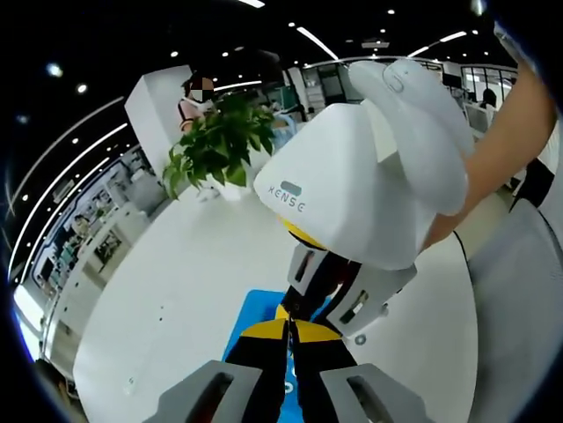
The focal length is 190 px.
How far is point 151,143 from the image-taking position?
2.072 m

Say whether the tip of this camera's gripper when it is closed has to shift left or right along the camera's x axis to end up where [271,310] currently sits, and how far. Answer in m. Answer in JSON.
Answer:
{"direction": "left", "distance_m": 0.037}

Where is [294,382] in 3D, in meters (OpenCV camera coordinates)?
(0.003, 0.202, 0.184)

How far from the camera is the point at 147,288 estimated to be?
15.99 inches

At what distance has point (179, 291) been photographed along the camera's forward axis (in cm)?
36.9

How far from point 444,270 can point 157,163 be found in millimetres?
3448

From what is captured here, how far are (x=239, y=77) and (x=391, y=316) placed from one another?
19.057 feet

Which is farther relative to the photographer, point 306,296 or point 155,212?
point 155,212

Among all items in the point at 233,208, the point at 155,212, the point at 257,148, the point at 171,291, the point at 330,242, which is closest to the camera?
the point at 330,242

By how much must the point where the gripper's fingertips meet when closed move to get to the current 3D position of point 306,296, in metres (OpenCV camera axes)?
(0.008, -0.005, 0.026)

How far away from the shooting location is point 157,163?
7.670ft

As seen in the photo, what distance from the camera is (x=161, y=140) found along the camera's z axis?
201.3cm

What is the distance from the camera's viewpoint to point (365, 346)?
0.649 feet

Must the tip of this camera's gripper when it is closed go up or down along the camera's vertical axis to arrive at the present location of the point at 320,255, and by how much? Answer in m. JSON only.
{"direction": "up", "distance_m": 0.040}

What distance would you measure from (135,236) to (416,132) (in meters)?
2.622

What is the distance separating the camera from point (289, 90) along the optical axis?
1385mm

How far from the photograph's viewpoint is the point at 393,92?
35 mm

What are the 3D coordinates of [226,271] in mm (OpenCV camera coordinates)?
(-142, 93, 377)

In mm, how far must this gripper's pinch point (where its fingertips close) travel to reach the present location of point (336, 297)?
30

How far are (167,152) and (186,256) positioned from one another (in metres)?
2.591

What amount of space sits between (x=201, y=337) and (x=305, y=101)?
241.54 inches

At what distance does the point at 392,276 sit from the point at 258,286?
0.276 m

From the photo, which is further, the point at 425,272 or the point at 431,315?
the point at 425,272

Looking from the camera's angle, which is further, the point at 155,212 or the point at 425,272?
the point at 155,212

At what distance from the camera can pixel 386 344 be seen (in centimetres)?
18.9

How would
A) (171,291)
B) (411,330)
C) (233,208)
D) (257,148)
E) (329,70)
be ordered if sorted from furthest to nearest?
(329,70)
(233,208)
(257,148)
(171,291)
(411,330)

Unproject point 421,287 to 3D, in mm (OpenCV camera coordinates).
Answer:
(202, 91, 227)
